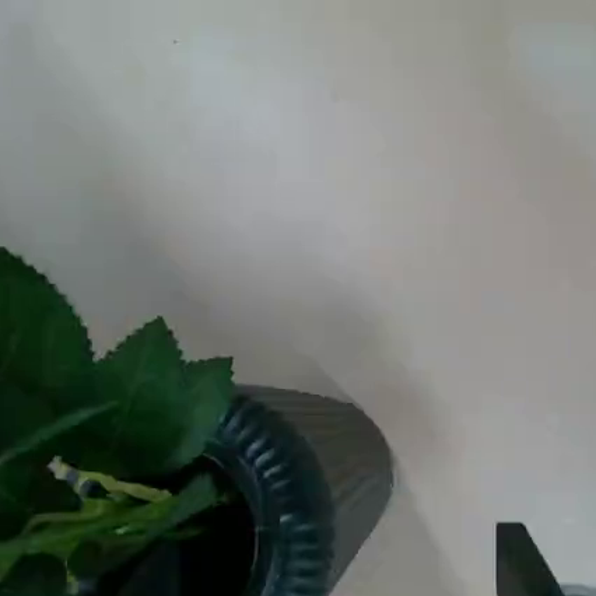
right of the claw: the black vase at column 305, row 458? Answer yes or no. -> No.
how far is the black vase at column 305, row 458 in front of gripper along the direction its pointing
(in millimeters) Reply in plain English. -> The remaining forward travel before the fingers are even with the black vase at column 305, row 458 is 32 millimeters.
